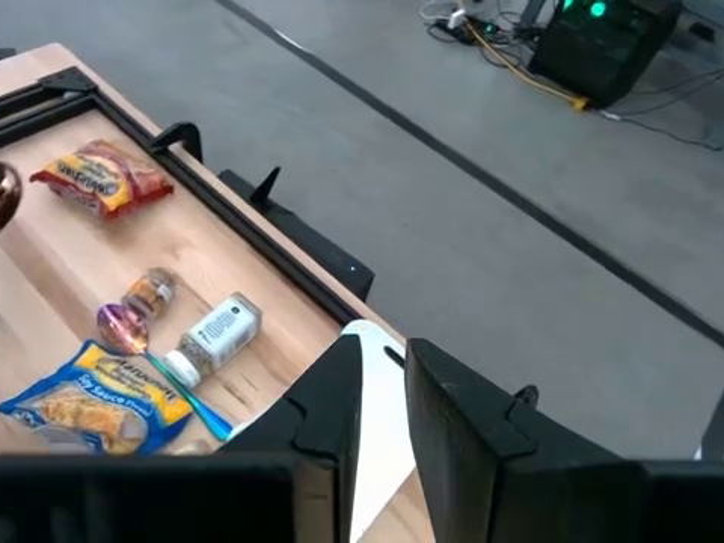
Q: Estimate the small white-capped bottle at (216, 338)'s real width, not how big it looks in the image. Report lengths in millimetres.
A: Approximately 52 millimetres.
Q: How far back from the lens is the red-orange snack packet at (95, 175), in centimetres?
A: Its depth is about 60.9 centimetres.
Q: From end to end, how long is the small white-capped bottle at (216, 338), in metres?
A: It's 0.106 metres long.
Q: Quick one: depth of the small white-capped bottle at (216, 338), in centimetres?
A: It's 51.7 centimetres away.
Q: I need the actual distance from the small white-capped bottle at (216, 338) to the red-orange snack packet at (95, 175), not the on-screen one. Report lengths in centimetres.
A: I'd say 27.5 centimetres.
